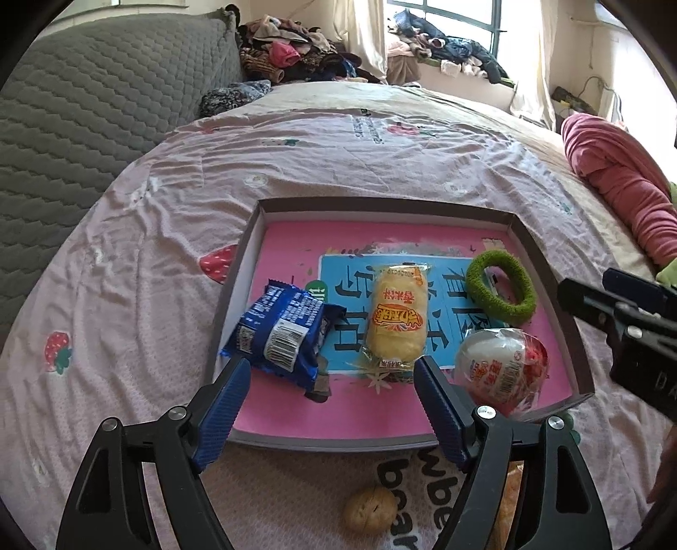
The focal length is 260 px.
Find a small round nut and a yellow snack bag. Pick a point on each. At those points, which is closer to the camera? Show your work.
Small round nut: pixel (370, 510), depth: about 11.1 cm
Yellow snack bag: pixel (396, 336), depth: about 16.7 cm
Compare the depths: 11.1 < 16.7
Closer to the camera: small round nut
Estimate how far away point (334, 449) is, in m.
0.12
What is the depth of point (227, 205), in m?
0.30
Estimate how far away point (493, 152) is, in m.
0.44
